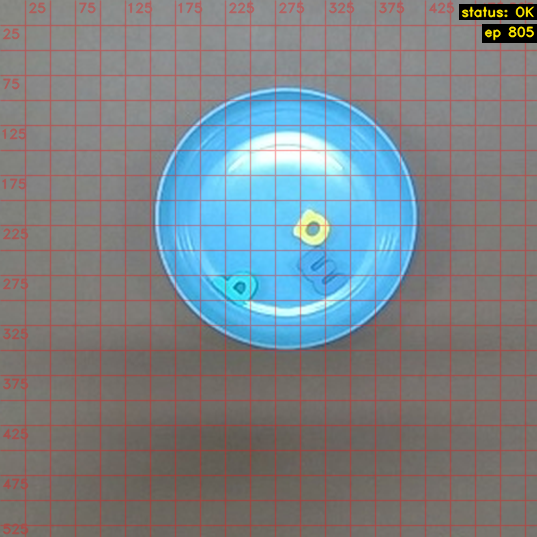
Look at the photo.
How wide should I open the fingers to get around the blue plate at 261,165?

20.0 centimeters.

